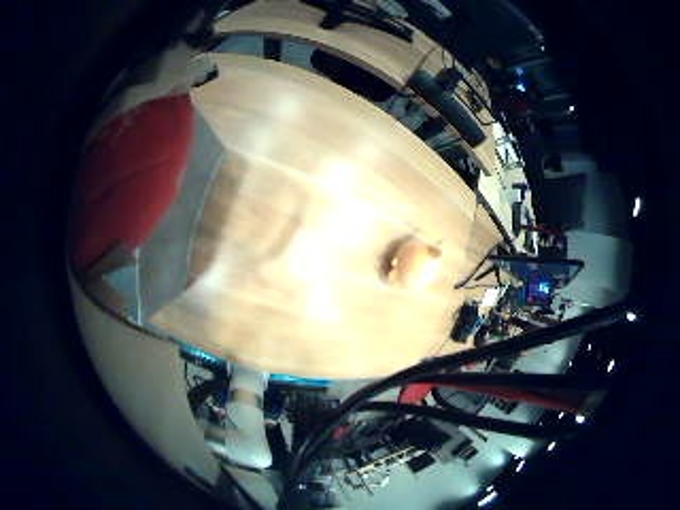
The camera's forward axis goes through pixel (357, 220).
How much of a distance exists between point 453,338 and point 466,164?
1.553 meters

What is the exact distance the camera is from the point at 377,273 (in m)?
0.384

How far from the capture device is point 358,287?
368 millimetres

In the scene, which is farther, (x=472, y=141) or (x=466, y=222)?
(x=466, y=222)

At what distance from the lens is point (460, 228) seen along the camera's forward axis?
49.8cm

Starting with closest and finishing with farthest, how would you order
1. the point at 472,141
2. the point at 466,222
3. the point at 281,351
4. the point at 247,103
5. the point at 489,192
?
the point at 247,103 → the point at 281,351 → the point at 472,141 → the point at 466,222 → the point at 489,192

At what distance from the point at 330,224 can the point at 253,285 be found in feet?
0.674

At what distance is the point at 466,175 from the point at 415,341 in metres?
1.694

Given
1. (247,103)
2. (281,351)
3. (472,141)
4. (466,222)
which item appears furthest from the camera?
(466,222)

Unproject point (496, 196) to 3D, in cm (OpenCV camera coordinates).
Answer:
(77.9, -20.3, 68.3)

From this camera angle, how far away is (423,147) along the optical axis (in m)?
0.418

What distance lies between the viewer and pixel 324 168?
321 millimetres

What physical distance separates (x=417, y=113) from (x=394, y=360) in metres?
1.482

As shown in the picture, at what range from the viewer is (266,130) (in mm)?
270

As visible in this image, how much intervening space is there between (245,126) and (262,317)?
410 millimetres

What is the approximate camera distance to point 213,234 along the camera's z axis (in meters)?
0.249

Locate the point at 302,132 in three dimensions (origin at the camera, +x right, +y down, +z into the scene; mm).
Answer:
(-112, -216, 298)

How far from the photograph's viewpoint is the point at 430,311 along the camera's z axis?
47.3 centimetres

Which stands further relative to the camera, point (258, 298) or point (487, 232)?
point (487, 232)

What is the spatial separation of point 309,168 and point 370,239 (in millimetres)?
207

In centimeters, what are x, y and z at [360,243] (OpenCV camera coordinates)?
(1.2, 2.3, 36.2)

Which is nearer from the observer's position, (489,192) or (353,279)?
(353,279)

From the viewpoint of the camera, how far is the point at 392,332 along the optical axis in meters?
0.419
